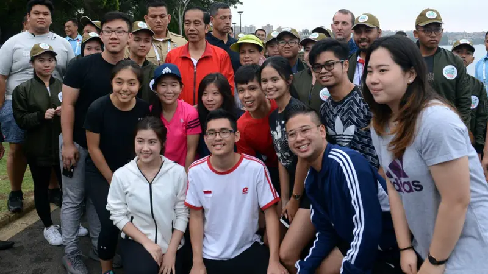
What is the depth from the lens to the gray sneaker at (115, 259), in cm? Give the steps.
Opposite edges: (89, 251), (121, 264)
Actual span across the line of sight ~ 35.4 cm
Span in the image = sqrt((121 - 89)**2 + (264 - 251)**2) = 35 px
Focal length ~ 400 px
Depth = focal length * actual span / span in the image = 400 * 35.4 / 35 = 404.6 cm
